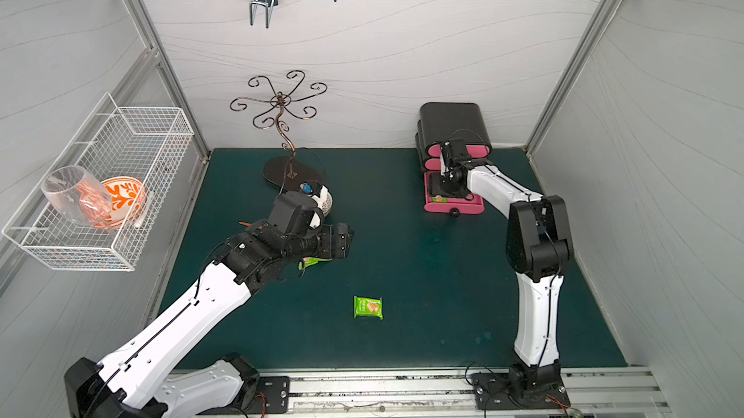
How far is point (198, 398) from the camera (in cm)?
54.1
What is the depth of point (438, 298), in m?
0.907
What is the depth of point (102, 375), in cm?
39.5
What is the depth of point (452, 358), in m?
0.807
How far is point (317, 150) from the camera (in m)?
1.220
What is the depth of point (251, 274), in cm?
48.0
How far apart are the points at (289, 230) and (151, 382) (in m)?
0.252
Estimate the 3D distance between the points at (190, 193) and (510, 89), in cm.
111.7
